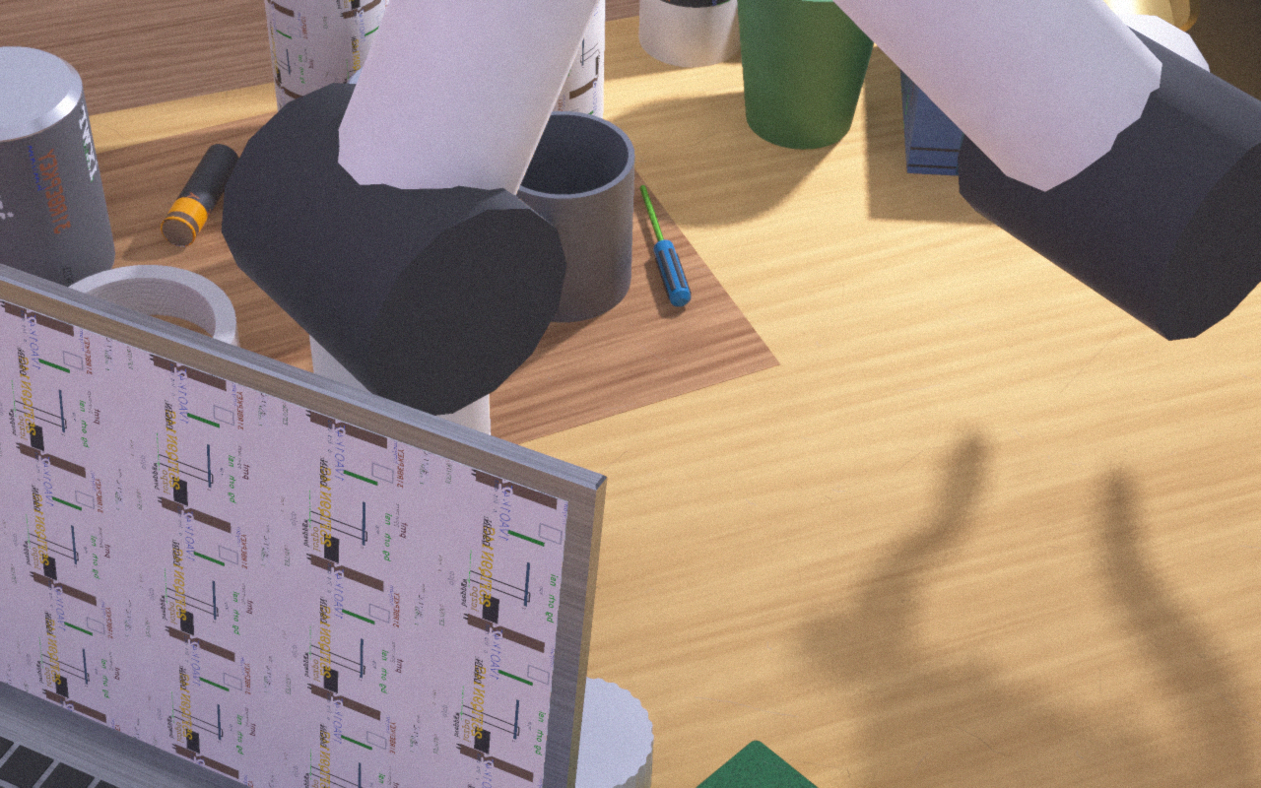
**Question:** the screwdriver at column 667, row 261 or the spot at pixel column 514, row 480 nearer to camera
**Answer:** the spot at pixel column 514, row 480

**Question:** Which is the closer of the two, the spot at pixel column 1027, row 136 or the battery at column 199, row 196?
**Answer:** the spot at pixel column 1027, row 136

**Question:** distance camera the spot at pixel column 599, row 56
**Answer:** 1053 mm

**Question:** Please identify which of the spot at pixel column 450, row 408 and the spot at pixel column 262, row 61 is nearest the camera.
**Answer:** the spot at pixel column 450, row 408

